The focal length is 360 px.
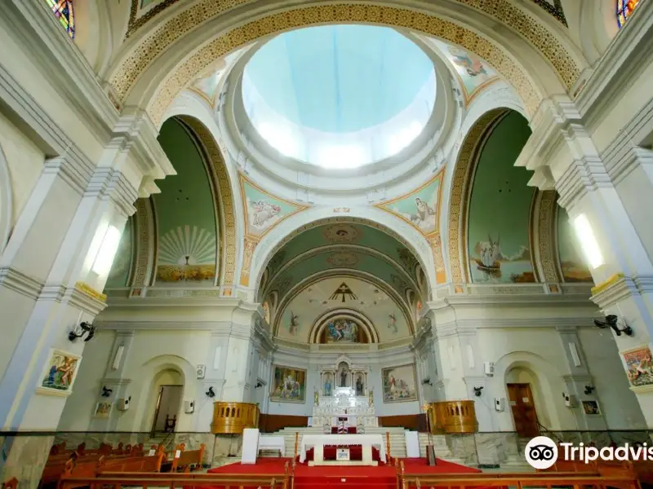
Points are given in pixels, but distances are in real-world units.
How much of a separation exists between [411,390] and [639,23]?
16.8 m

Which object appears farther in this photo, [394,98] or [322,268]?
[322,268]

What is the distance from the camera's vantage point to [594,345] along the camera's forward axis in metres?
10.5

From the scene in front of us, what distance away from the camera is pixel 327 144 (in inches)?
645

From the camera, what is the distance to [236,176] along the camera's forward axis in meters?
12.5

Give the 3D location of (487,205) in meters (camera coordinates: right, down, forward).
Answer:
(5.42, -1.30, 11.83)

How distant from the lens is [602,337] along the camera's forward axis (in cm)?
1055

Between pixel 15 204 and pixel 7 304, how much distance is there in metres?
1.11

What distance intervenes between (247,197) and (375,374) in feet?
39.3

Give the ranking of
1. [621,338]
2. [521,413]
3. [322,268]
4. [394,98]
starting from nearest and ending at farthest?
[621,338] → [521,413] → [394,98] → [322,268]

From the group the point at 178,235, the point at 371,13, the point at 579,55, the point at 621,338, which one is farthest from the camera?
the point at 178,235

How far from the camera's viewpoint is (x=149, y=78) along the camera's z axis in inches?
238

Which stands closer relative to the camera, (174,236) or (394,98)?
(174,236)

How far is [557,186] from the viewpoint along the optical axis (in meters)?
5.19

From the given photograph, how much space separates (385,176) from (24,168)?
38.5ft

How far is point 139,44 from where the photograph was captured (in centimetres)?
586

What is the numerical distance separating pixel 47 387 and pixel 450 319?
10.2 meters

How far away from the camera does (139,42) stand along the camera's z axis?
587 cm

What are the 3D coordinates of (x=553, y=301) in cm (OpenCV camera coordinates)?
(716, 179, 1104)

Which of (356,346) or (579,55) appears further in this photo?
(356,346)

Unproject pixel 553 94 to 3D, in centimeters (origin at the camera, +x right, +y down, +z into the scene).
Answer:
(341, -226, 523)

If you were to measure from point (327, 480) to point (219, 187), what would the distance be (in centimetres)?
909

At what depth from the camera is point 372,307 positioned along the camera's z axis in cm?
2031
